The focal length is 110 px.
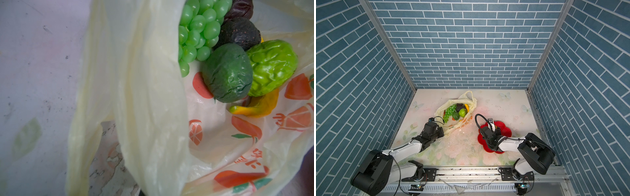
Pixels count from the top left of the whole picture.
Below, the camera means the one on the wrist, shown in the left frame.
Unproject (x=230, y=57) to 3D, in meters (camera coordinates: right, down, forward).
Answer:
(0.089, -0.052, 0.127)

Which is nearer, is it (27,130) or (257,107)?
(27,130)

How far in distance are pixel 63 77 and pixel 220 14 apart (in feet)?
0.622

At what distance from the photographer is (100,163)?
0.106 meters

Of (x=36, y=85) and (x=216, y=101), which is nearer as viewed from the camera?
(x=36, y=85)

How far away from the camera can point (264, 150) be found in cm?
10.4

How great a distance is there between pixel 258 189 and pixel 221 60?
0.118 metres

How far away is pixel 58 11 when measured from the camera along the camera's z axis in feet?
0.410

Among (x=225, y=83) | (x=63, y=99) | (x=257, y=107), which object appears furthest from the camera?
(x=257, y=107)

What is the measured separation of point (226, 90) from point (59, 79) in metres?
0.183

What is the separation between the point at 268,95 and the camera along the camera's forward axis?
15.1 centimetres

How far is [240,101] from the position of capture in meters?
0.171

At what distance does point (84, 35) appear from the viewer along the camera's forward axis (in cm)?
12.8

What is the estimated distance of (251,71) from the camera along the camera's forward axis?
128 millimetres

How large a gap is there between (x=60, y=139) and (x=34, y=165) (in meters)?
0.025

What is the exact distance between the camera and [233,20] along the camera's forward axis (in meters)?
0.148

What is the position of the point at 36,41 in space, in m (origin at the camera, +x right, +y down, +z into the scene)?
(-0.118, -0.061, 0.111)

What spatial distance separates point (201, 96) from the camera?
154mm

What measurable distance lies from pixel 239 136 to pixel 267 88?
7.1 cm

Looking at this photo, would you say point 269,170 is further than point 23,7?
No

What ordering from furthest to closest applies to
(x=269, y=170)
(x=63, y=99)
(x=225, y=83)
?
(x=225, y=83) > (x=63, y=99) > (x=269, y=170)

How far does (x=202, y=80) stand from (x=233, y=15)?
0.097 metres

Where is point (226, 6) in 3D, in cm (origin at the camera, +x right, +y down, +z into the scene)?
(8.7, -11.0, 13.1)
